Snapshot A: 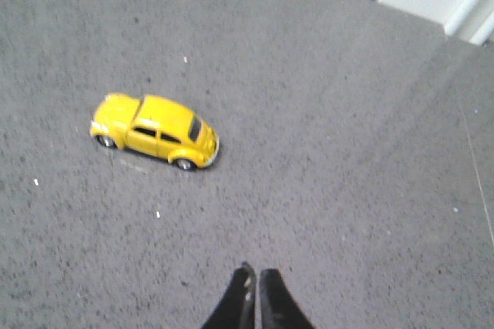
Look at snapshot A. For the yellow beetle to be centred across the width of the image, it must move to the right.
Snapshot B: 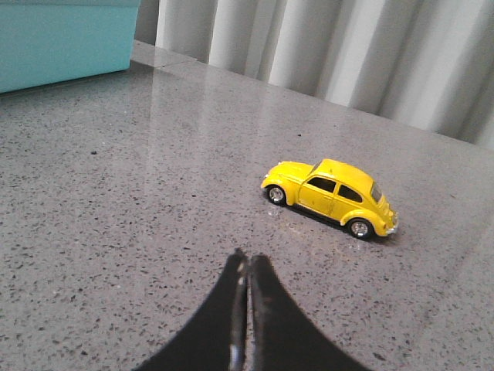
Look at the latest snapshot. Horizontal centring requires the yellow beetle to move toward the left.
